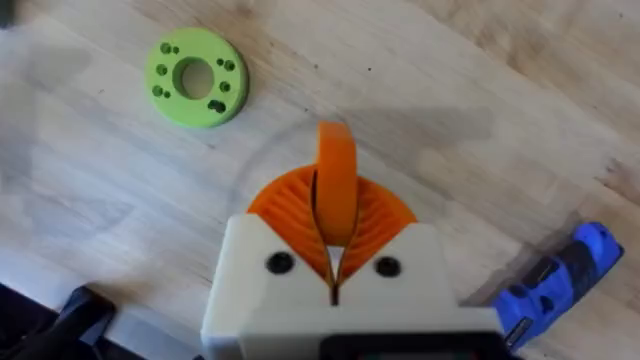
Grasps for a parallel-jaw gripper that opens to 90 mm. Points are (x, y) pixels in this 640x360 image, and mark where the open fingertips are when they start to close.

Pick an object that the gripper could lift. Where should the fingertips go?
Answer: [[201, 76], [215, 21]]

